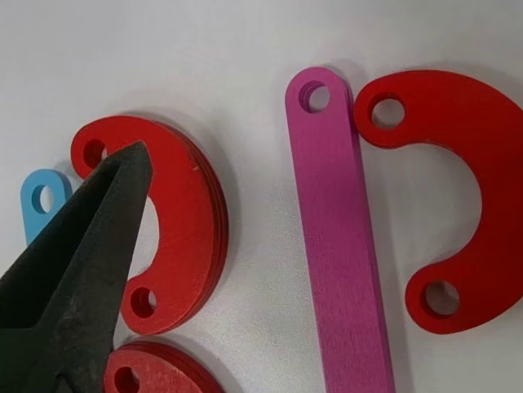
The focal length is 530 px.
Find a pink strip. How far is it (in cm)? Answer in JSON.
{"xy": [325, 138], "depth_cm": 14.4}
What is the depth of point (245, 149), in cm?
16.0
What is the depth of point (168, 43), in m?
0.171
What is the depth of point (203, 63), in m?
0.166
